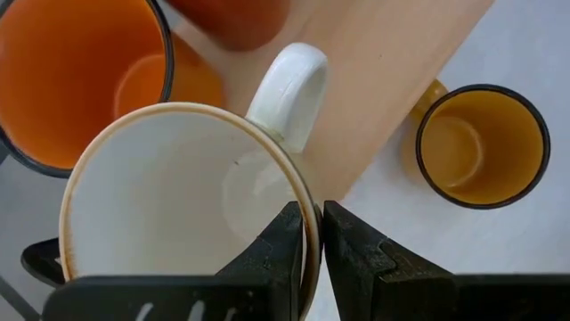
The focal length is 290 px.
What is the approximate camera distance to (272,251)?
0.065 m

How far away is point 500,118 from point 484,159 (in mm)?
56

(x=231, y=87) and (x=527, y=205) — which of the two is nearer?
(x=231, y=87)

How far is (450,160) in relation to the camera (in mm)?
337

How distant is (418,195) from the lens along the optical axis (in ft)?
1.153

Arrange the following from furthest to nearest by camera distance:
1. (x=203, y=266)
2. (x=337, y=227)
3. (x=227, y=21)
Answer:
(x=227, y=21) > (x=203, y=266) > (x=337, y=227)

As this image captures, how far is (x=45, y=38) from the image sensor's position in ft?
0.548

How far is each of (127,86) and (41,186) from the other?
339 millimetres

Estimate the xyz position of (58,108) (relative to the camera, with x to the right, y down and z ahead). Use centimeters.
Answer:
(-14.7, -3.5, 18.3)

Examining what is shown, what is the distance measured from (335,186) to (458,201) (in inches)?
4.85

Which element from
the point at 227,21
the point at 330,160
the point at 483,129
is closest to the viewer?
the point at 227,21

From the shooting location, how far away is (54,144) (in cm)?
17.0

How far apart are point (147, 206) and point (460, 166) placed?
33.8 cm

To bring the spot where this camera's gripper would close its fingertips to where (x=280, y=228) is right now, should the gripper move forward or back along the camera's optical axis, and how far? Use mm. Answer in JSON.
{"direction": "back", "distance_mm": 32}

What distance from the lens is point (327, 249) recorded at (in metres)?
0.097

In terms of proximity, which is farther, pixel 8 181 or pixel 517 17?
pixel 8 181

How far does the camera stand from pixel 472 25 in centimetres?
20.7

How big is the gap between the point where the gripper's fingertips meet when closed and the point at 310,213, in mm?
20

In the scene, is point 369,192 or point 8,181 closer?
point 369,192

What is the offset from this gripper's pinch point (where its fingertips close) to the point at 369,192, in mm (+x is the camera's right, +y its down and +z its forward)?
(92, 17, 250)

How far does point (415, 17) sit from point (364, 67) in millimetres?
52

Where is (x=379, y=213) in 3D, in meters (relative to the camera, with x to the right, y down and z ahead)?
(0.115, 0.062, 0.357)

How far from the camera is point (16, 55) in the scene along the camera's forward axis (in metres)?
0.158

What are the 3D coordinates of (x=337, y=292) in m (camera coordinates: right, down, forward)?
(0.015, 0.039, 0.087)

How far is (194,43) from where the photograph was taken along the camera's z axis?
23.6 centimetres

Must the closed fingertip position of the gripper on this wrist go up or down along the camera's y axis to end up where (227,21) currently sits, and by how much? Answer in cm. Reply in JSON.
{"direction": "up", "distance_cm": 10.6}

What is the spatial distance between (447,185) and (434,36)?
19.0 centimetres
